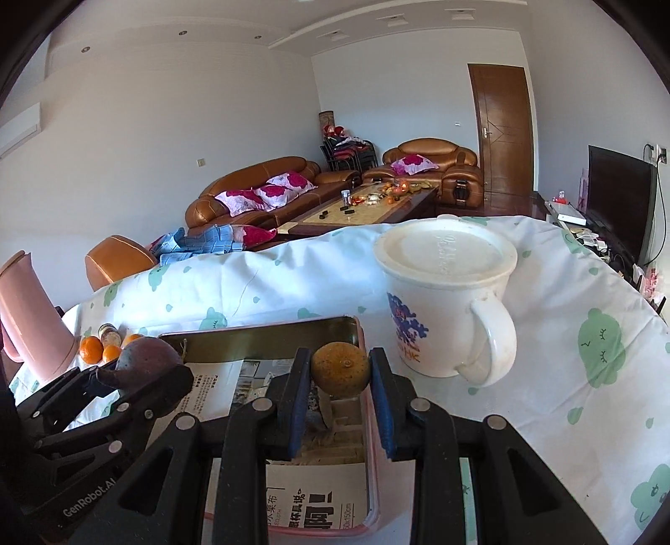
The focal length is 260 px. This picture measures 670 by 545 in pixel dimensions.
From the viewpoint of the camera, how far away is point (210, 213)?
7.197 feet

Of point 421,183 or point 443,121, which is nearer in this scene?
point 421,183

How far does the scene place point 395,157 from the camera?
3332mm

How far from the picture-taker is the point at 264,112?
2.850 metres

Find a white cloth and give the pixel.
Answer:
(565, 336)

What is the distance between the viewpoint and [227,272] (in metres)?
0.290

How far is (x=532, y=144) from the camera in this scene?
2543 millimetres

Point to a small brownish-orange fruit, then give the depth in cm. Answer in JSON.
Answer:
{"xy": [340, 366], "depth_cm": 10.5}

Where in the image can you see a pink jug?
(29, 319)

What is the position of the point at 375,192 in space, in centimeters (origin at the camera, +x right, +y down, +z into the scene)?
(30.6, -78.2, 197.1)

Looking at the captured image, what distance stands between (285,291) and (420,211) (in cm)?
169.2

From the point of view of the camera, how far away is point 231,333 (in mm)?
200

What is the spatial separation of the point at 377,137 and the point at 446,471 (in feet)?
14.545

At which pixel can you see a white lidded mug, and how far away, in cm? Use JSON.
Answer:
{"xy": [448, 302], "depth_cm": 13.2}

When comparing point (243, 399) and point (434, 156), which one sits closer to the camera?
point (243, 399)

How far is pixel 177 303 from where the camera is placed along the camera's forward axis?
0.292 m

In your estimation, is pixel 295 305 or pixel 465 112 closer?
pixel 295 305

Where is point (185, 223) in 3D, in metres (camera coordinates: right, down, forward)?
(-1.628, -0.698, 2.333)

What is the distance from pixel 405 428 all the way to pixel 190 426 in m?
0.067

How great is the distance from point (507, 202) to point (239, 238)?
11.351 feet

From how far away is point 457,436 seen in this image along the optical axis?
0.065 meters
